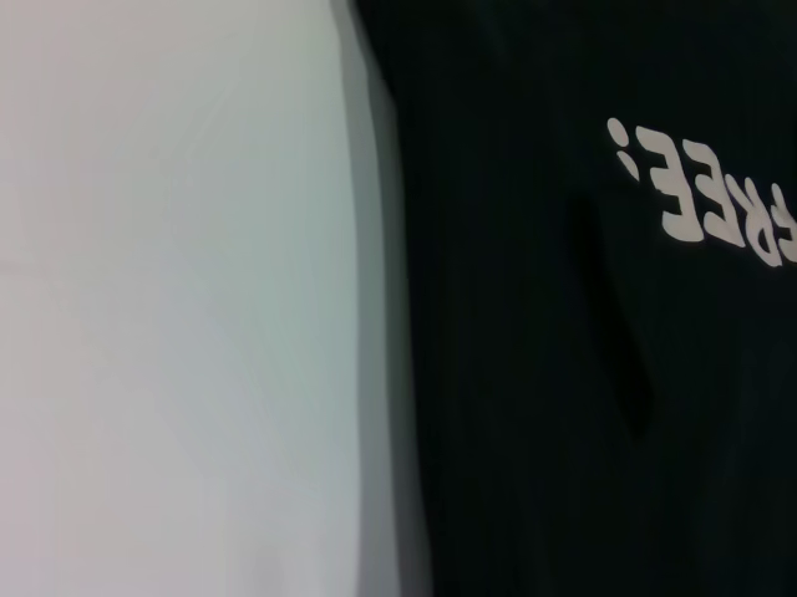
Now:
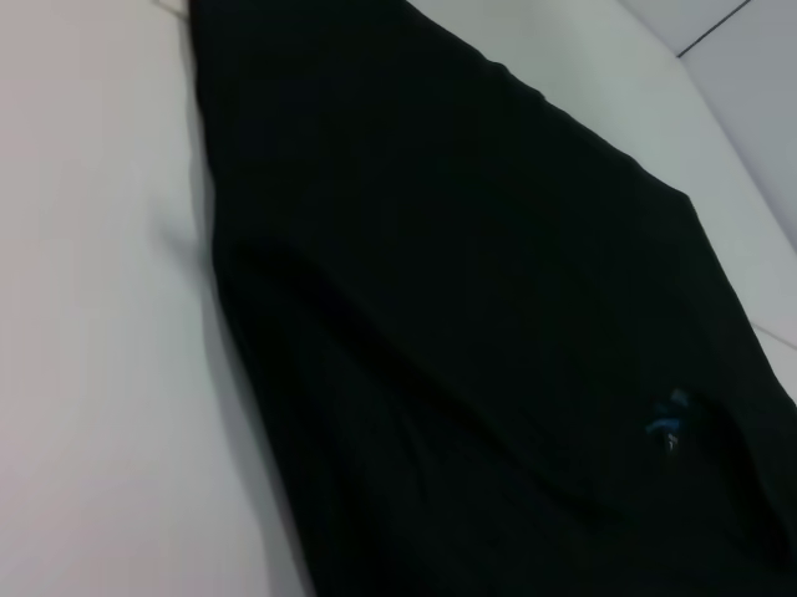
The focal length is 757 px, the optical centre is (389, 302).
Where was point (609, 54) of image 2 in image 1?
out of view
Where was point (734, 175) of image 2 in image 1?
out of view
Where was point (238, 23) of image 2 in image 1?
out of view
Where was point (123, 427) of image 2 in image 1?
[190, 25]
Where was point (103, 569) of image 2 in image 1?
[184, 149]
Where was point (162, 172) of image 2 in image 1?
out of view
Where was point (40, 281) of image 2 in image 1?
out of view
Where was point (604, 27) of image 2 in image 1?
out of view
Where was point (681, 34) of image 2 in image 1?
out of view
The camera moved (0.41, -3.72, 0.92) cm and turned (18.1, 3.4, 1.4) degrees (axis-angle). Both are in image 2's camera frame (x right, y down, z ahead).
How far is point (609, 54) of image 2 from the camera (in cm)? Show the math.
Same point in image 1: out of view, so can't triangulate
Estimated depth ≈ 82.2 cm
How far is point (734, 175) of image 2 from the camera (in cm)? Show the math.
Same point in image 1: out of view, so can't triangulate
Estimated depth ≈ 92.8 cm
